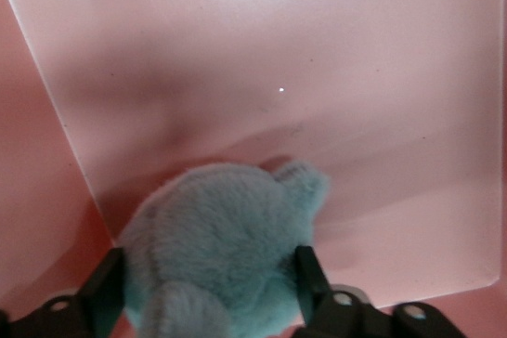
[request] quick one: wrist camera frame, up or down for the fingers to point at the plush toy
Use a full sentence.
[reply] To point straight at the plush toy, the robot's hand shifts in its camera picture up.
